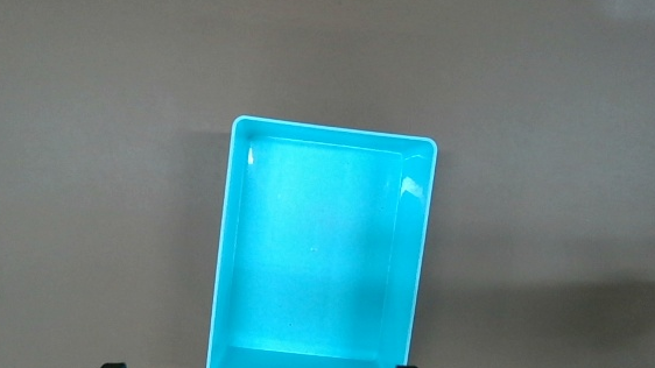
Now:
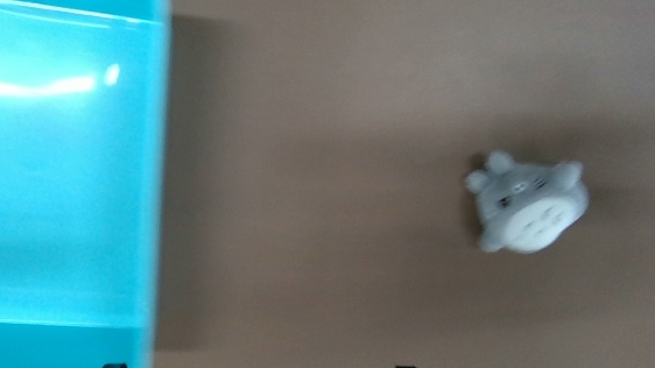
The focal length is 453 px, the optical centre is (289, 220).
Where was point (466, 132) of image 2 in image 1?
[608, 223]
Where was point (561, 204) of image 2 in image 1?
out of view
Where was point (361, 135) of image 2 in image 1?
[532, 225]
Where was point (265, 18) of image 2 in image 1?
[469, 149]
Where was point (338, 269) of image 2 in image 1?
[514, 322]
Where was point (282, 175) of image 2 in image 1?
[477, 252]
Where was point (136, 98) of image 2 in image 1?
[385, 200]
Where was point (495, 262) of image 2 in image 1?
[636, 322]
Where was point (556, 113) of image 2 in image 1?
out of view
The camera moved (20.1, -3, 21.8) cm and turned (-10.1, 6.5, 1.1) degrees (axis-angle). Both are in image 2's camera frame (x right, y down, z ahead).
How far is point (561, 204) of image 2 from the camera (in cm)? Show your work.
Match in image 1: out of view, so can't triangulate
Depth by eye ~ 41.9 cm
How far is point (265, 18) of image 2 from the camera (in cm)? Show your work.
Match in image 1: (469, 149)
Lens distortion: small
Without the rotation = (469, 149) rotated by (10.1, -6.5, -1.1) degrees = (416, 65)
Parallax in x = 416 - 265 = 151 px
Pixels from centre = 416 - 289 = 127 px
Depth = (focal length * move right - pixels from centre * move ahead) / parallax = (453 * 20.1 - 127 * 21.8) / 151 = (9105.3 - 2768.6) / 151 = 6336.7 / 151 = 42.0 cm
